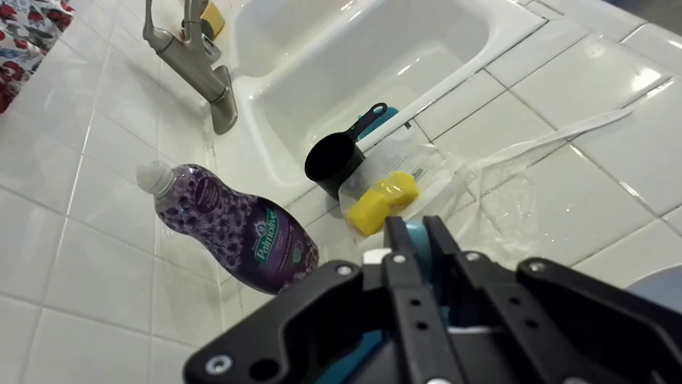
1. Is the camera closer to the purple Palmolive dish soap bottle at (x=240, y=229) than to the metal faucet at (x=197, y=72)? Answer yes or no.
Yes
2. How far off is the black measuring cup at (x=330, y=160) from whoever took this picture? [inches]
20.8 inches
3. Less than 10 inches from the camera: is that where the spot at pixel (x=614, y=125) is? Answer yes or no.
No
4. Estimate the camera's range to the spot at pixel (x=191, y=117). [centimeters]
83.1 centimeters
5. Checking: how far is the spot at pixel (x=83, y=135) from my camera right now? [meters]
0.518 meters
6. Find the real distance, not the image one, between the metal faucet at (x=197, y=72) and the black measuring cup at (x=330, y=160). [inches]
17.7 inches
